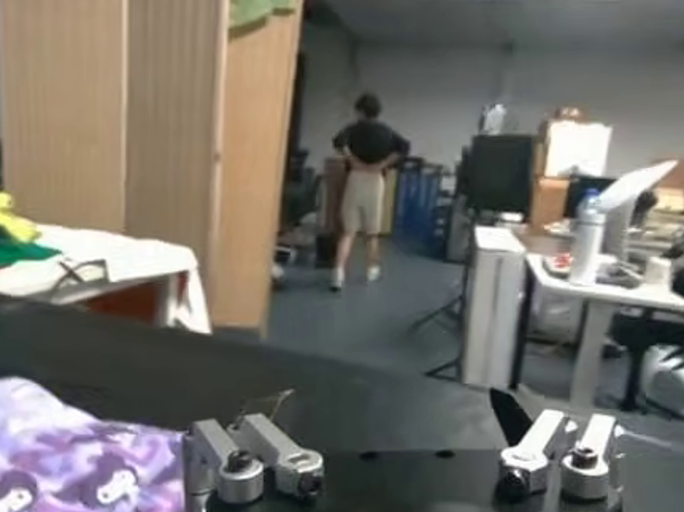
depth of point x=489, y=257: 1.71 metres.
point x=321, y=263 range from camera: 3.69 metres.
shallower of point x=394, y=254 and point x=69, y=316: Point x=69, y=316.
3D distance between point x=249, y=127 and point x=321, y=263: 1.69 metres.
